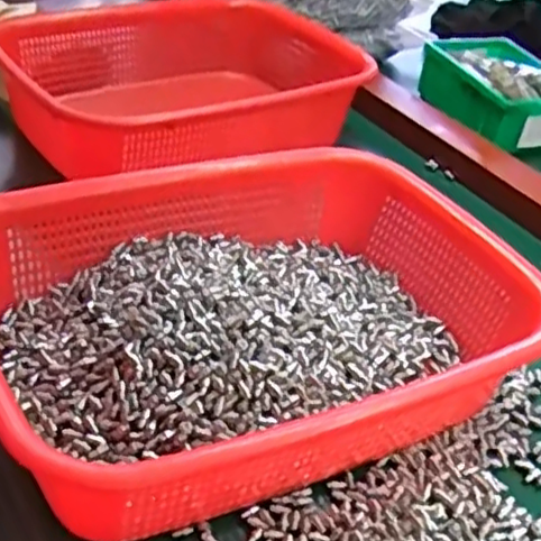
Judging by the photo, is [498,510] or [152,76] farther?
[152,76]

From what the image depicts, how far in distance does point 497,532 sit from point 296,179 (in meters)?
0.24

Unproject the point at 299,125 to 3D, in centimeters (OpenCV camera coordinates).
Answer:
(2.3, -11.7, 61.2)

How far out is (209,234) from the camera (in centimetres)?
46.4

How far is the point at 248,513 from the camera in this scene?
1.086 feet

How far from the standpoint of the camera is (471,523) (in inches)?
13.56

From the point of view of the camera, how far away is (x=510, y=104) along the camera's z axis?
663mm

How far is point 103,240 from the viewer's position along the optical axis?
43.2 centimetres

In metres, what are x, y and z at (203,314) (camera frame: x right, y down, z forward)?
(-0.034, 0.023, 0.372)

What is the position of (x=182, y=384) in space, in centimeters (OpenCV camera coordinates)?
(-4.2, 5.5, 35.0)

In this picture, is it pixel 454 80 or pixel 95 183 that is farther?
pixel 454 80

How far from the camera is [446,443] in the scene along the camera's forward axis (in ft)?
1.26

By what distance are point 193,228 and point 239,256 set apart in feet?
0.12

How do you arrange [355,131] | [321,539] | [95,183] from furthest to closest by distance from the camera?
[355,131] → [95,183] → [321,539]

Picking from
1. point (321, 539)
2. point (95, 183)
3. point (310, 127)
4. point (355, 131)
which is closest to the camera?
point (321, 539)

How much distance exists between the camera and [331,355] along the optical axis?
0.39 m

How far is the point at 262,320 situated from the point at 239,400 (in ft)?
0.16

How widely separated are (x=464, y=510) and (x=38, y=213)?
26.6 centimetres

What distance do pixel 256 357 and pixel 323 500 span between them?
0.08m

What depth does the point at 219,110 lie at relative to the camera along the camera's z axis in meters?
0.53

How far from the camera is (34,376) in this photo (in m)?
0.37

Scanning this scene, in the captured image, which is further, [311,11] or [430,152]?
[311,11]

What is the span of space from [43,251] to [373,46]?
54.0 centimetres
